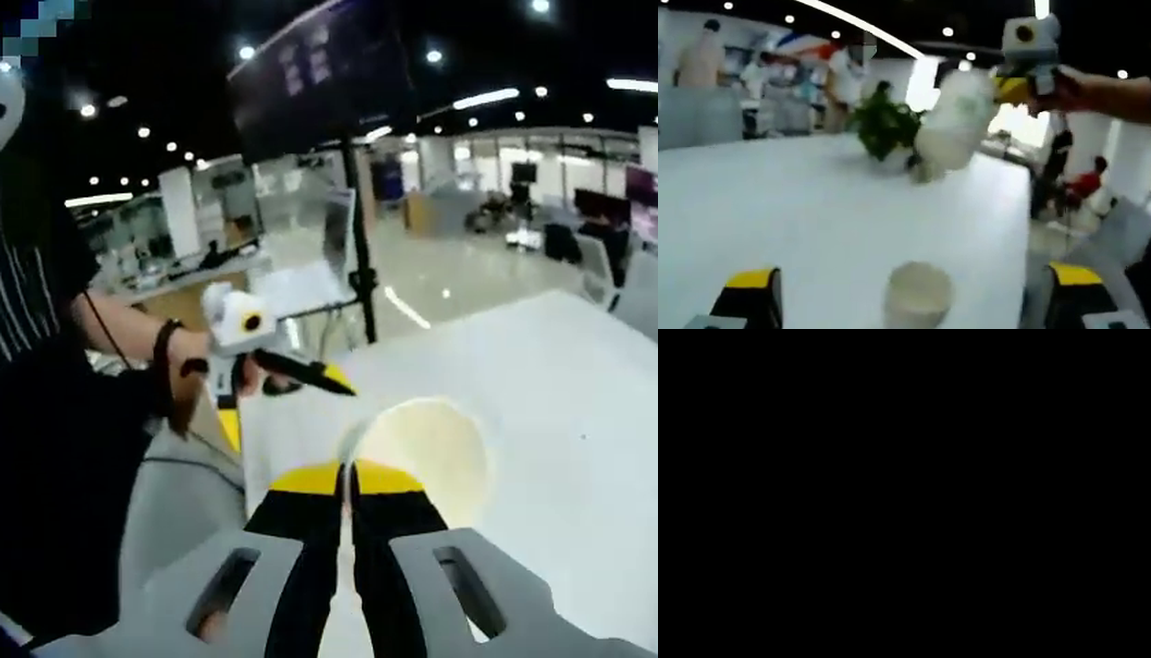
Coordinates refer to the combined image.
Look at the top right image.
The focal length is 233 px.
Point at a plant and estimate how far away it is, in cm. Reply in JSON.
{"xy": [885, 127], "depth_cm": 78.8}
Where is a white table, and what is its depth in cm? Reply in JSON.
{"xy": [753, 219], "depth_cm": 40.1}
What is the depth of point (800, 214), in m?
0.479
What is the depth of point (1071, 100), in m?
0.280
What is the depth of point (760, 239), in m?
0.356
